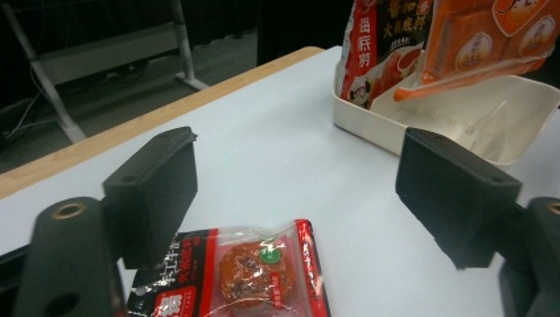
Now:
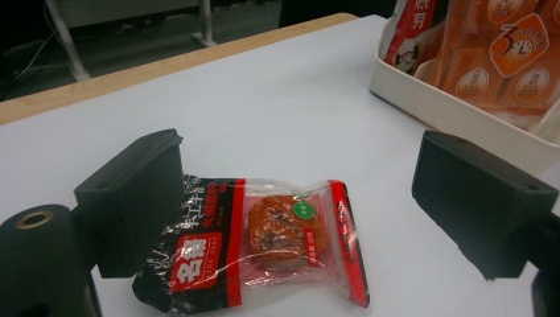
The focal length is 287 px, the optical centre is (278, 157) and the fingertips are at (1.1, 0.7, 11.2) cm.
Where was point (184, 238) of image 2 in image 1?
[162, 296]
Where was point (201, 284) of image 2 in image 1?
out of view
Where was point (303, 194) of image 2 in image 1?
[269, 239]
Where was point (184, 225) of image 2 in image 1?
[161, 282]
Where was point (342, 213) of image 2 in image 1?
[307, 252]
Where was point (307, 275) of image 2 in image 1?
out of view
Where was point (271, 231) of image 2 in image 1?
[240, 279]
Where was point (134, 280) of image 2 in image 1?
out of view
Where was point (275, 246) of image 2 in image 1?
[244, 294]
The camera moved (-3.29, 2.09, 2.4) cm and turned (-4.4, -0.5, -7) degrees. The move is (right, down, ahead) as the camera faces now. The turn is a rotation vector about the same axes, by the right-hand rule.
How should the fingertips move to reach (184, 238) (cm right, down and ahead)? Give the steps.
Same point in image 1: (162, 296)
Lens distortion: small
Without the rotation = (162, 296) rotated by (4.4, 0.5, 7) degrees = (154, 255)
Parallax in x = 154 − 184 = -30 px
Pixels from centre = 154 − 278 = -124 px
Depth = (focal length × move right − pixels from centre × move ahead) ÷ parallax = (287 × (-3.29) − (-124) × 2.4) ÷ (-30) = (-944.23 − (-297.6)) ÷ (-30) = -646.63 ÷ (-30) = 21.6 cm
Right of the camera = (x − centre x) × depth ÷ focal length = (184 − 278) × 21.6 ÷ 287 = -7.1 cm
Down from the camera = (y − centre y) × depth ÷ focal length = (238 − 157) × 21.6 ÷ 287 = 6.1 cm
Offset = (right, down, depth) − fingertips = (-7.1, 6.1, 21.6) − (1.1, 0.7, 11.2) = (-8.2, 5.4, 10.4) cm
Between the fingers? no
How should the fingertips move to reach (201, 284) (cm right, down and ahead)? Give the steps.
Same point in image 1: out of view, so can't triangulate
Depth ≈ 18.2 cm
Right of the camera = (x − centre x) × depth ÷ focal length = (201 − 278) × 18.2 ÷ 287 = -4.9 cm
Down from the camera = (y − centre y) × depth ÷ focal length = (284 − 157) × 18.2 ÷ 287 = 8.1 cm
Offset = (right, down, depth) − fingertips = (-4.9, 8.1, 18.2) − (1.1, 0.7, 11.2) = (-6.0, 7.4, 7.0) cm
Between the fingers? no
